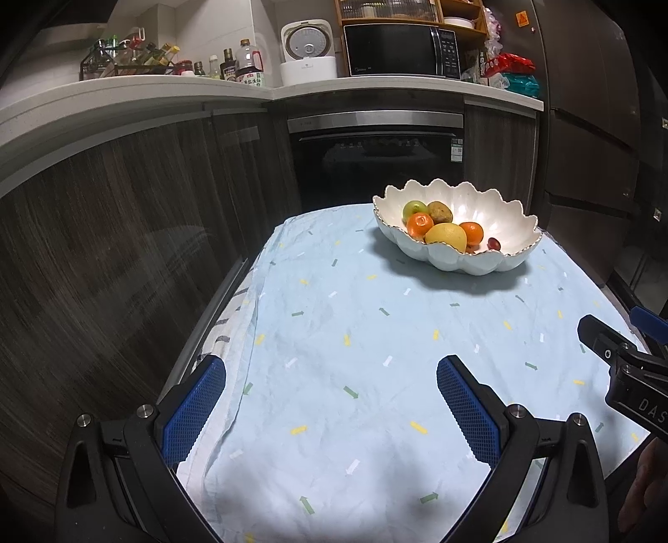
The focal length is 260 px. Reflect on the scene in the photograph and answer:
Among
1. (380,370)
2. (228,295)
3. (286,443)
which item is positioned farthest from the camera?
(228,295)

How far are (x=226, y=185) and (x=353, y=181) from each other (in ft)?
1.61

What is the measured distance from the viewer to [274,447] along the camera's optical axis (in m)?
0.18

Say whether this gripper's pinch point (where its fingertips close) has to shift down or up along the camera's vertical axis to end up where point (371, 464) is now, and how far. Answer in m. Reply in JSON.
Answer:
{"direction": "down", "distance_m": 0.104}

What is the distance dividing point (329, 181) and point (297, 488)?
33.88 inches

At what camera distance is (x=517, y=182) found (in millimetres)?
739

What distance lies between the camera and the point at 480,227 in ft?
1.16

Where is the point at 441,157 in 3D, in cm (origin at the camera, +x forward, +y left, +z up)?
(74.1, -37.7, 43.1)

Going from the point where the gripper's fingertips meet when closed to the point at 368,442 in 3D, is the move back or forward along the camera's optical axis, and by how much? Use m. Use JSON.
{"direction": "forward", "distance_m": 0.045}

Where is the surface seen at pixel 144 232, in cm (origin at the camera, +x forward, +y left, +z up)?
(26.1, 23.9, 6.6)

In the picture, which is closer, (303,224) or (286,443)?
(286,443)

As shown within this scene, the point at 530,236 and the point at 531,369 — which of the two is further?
the point at 530,236

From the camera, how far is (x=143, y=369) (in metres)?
0.24

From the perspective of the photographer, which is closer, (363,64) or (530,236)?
(530,236)

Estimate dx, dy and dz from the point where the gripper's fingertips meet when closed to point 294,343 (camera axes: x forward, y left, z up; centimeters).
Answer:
(13.9, 3.9, -2.9)

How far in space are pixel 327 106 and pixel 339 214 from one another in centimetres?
44.2

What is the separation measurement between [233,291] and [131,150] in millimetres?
325

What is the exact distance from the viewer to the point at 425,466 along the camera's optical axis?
150 millimetres

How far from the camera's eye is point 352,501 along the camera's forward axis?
136 mm

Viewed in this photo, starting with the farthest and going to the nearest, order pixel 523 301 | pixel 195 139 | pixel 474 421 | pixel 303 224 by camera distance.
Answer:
pixel 303 224 > pixel 195 139 > pixel 523 301 > pixel 474 421

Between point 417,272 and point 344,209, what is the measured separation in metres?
0.27

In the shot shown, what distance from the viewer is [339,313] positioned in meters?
0.30

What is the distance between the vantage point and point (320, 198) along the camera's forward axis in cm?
88.4

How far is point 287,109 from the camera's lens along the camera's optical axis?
2.255 feet

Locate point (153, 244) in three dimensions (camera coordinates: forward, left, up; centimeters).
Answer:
(28.1, 23.7, 5.3)

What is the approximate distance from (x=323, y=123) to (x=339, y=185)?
22.7cm

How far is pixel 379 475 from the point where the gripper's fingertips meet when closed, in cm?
11.7
